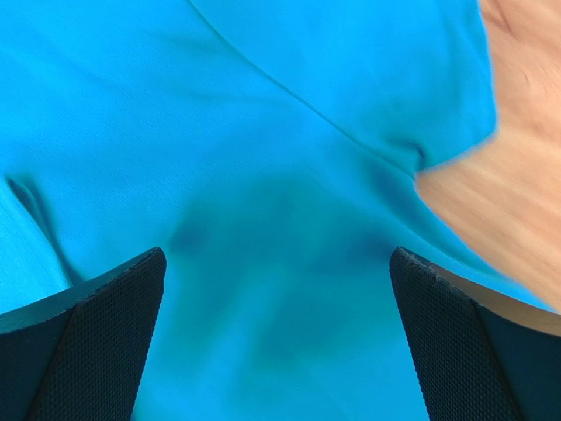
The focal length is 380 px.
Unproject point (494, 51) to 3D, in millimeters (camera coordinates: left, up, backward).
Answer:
(-98, 73, -171)

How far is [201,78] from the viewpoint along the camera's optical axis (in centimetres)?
16.2

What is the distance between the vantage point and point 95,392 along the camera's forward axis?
94mm

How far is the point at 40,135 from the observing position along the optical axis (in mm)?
159

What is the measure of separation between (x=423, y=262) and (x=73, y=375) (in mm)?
103

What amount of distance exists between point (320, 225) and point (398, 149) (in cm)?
4.9

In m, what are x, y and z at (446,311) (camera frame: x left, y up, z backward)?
(-0.044, -0.027, -0.099)

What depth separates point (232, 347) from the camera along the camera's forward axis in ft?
0.55

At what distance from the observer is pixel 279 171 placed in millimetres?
165

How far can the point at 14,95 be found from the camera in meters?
0.16

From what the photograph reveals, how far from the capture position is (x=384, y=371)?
171mm

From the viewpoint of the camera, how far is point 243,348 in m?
0.17

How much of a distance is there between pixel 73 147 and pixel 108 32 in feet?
0.17

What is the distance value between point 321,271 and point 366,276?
0.02 m

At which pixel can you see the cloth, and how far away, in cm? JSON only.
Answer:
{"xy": [263, 131], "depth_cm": 16.4}
